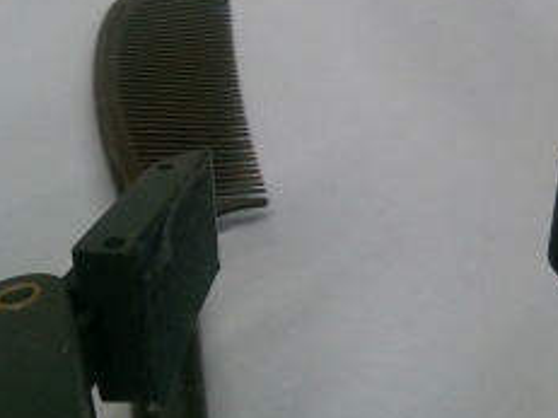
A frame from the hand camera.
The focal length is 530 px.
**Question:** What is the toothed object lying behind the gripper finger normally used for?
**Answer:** It is normally used for tidying and untangling hair.

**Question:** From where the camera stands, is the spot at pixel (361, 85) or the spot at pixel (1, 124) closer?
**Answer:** The spot at pixel (1, 124) is nearer.

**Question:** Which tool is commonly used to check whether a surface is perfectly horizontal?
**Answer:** A spirit level

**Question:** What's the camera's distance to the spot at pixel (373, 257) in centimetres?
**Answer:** 18.3 cm or so.

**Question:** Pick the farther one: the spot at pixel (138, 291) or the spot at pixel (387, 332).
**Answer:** Farther: the spot at pixel (387, 332)

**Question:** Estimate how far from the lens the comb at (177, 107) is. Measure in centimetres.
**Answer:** Roughly 19.3 cm from the viewpoint.

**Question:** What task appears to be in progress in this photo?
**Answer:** Possibly grasping a comb

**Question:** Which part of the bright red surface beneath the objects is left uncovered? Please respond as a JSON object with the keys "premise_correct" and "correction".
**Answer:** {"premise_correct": false, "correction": "The surface beneath the objects is white or pale grey, not bright red."}

